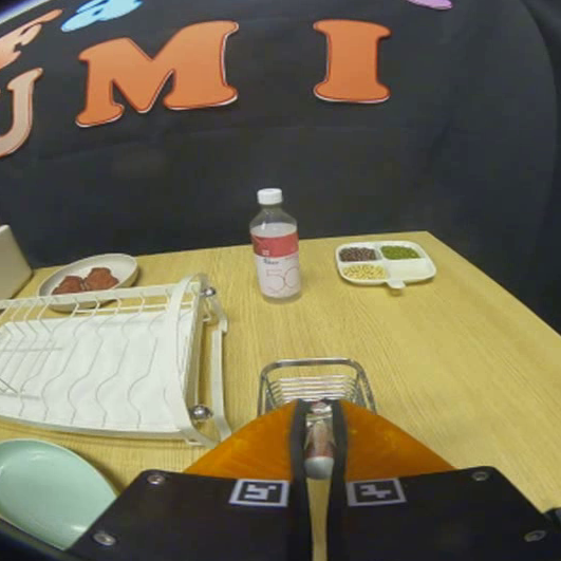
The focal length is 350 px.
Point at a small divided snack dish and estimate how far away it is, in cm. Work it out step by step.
Location: (390, 262)
Edges: (337, 265), (434, 265)
Apparent size = 434 − 337 = 97 px
True size ≈ 17.0 cm
Distance from the camera = focal length × true size / apparent size = 350 × 17.0 / 97 = 61.3 cm
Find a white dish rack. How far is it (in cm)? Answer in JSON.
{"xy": [85, 370], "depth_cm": 34.2}
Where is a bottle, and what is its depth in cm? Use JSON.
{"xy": [273, 225], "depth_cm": 42.7}
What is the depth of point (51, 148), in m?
0.538
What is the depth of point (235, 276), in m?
0.583
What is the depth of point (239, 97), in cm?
55.9
